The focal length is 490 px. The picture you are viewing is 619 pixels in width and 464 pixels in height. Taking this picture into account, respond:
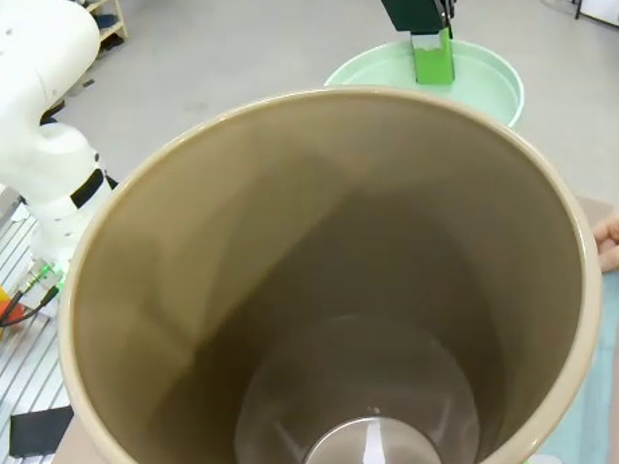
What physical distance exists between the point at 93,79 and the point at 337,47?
1.480 m

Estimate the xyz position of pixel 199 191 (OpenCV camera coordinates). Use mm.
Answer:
(-28, -11, 123)

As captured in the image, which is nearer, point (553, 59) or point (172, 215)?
point (172, 215)

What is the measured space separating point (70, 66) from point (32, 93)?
0.217 ft

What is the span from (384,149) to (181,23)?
3.425 m

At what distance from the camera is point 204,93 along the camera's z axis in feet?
7.949

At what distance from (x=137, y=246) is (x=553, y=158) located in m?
2.135

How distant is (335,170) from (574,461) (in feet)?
1.165

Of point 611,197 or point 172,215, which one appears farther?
point 611,197

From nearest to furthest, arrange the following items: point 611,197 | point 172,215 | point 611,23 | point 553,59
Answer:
point 172,215 → point 611,197 → point 553,59 → point 611,23

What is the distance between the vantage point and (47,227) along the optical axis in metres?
0.578

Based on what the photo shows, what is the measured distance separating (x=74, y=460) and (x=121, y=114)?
2.292 m

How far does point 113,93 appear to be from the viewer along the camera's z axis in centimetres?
255.6

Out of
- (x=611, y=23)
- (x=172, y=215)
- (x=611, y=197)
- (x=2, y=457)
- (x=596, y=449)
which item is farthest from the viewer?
(x=611, y=23)

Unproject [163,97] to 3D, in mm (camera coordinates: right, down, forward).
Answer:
(-778, -718, 2449)

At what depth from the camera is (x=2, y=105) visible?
42.4cm

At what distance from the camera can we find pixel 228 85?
8.054 feet

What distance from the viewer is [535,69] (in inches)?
95.40

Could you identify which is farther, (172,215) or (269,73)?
(269,73)

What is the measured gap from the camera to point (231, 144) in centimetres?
12.3

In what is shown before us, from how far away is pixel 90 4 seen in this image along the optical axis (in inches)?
105.18

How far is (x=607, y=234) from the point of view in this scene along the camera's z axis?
46.9cm

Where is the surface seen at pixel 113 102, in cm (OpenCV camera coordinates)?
(-108.0, -72.0, 248.2)
